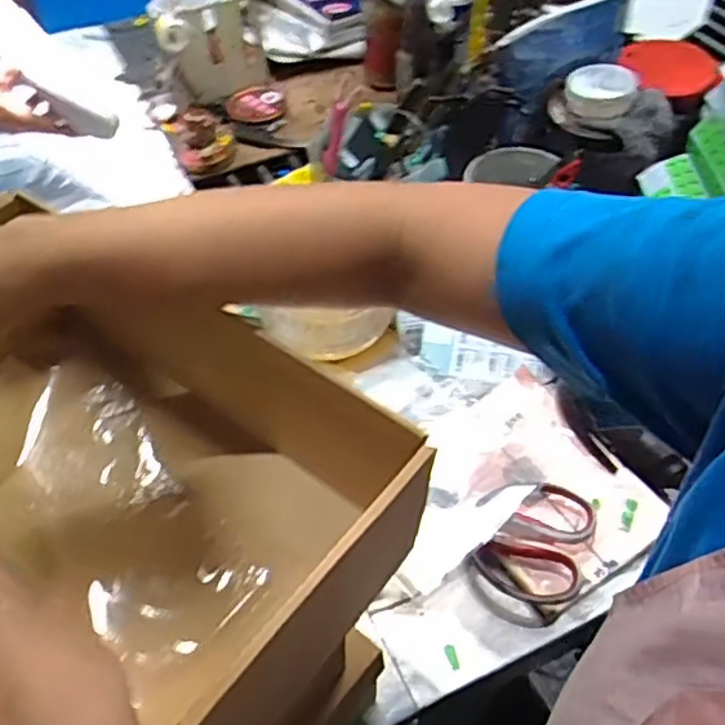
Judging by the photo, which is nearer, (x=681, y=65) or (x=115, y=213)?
(x=115, y=213)

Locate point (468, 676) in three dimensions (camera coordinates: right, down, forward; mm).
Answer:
(86, 254, 585)

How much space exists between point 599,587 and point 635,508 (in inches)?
3.06

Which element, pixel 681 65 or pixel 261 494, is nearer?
pixel 261 494

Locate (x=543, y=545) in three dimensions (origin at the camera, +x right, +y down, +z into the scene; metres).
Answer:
(0.157, 0.158, 0.627)

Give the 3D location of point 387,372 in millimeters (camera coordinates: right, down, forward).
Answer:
(27, 10, 776)

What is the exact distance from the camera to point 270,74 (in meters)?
1.166

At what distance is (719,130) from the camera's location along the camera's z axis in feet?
1.961

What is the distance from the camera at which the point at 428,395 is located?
2.490 ft

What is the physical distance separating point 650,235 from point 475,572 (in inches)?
17.26

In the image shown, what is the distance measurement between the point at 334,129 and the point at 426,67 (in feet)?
1.371

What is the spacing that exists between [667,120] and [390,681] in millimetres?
620

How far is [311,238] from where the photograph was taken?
0.347 m

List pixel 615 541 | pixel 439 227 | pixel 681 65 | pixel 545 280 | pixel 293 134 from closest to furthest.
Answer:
pixel 545 280 → pixel 439 227 → pixel 615 541 → pixel 681 65 → pixel 293 134

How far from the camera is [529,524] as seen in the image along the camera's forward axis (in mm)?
633

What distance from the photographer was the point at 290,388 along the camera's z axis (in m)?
0.394

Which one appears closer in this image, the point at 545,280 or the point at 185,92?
the point at 545,280

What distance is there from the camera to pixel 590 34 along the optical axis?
32.20 inches

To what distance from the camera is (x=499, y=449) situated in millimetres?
699

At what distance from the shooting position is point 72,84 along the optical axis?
3.518 ft

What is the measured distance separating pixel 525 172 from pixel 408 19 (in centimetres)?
36.6

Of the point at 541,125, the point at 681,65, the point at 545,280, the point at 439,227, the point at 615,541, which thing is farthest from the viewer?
the point at 681,65

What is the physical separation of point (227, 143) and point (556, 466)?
65.7 centimetres
